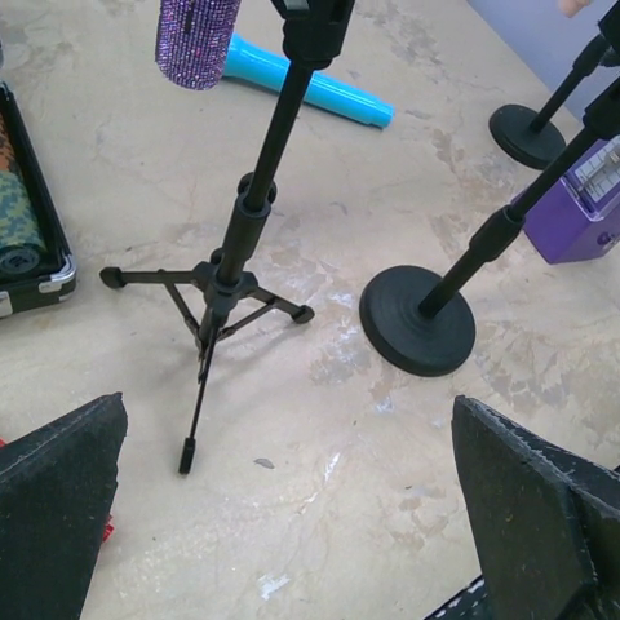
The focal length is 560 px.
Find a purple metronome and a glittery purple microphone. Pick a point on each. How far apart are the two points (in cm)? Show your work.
Purple metronome: pixel (615, 194), depth ≈ 55.8 cm
Glittery purple microphone: pixel (198, 39), depth ≈ 28.3 cm
Gap across the image ≈ 36.3 cm
Depth gap = 55.8 - 28.3 = 27.5 cm
Distance = sqrt(gap across the image^2 + depth gap^2) = sqrt(36.3^2 + 27.5^2) = 45.5 cm
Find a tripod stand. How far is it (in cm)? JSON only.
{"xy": [227, 271], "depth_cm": 32.9}
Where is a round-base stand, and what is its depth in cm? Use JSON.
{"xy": [417, 323], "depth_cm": 48.5}
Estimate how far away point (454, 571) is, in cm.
39.5
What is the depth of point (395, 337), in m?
0.470
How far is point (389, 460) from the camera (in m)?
0.425
